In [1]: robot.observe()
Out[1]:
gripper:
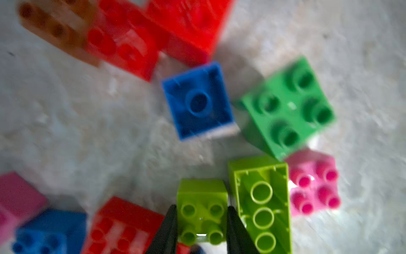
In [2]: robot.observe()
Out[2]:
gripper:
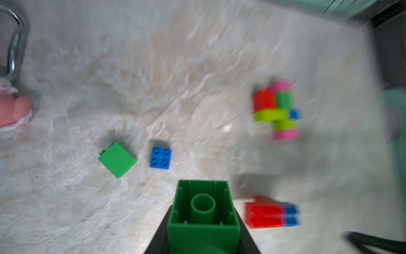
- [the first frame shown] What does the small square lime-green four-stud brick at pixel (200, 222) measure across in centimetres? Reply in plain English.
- The physical width of the small square lime-green four-stud brick at pixel (200, 222) comes out to 3.1 centimetres.
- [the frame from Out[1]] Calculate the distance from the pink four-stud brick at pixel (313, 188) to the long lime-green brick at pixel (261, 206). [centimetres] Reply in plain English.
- A straight line from the pink four-stud brick at pixel (313, 188) to the long lime-green brick at pixel (261, 206) would be 3.7 centimetres long.
